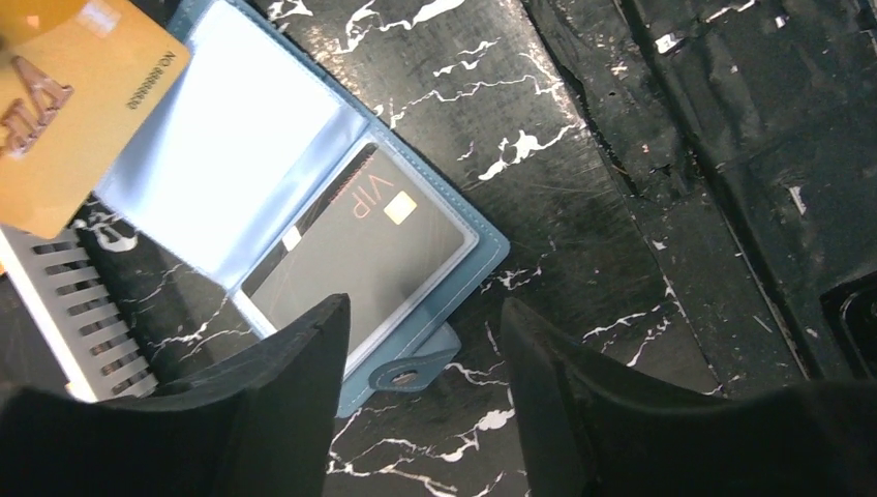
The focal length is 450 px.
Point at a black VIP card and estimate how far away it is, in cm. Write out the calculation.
Location: (369, 243)
Endpoints: (303, 215), (406, 312)
Apparent span = √((406 − 303)² + (312 − 215)²) = 141 px
True span ≈ 5.7 cm
Depth = focal length × true span / apparent span = 450 × 5.7 / 141 = 18.2 cm
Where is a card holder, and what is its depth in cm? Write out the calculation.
Location: (253, 183)
Endpoints: (169, 94), (455, 354)
Apparent span = √((455 − 169)² + (354 − 94)²) = 387 px
True span ≈ 15.2 cm
Depth = focal length × true span / apparent span = 450 × 15.2 / 387 = 17.7 cm
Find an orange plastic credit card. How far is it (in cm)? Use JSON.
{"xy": [92, 61], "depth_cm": 14.7}
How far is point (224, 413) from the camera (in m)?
0.06
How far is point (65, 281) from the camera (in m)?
0.19
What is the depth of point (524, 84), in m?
0.17
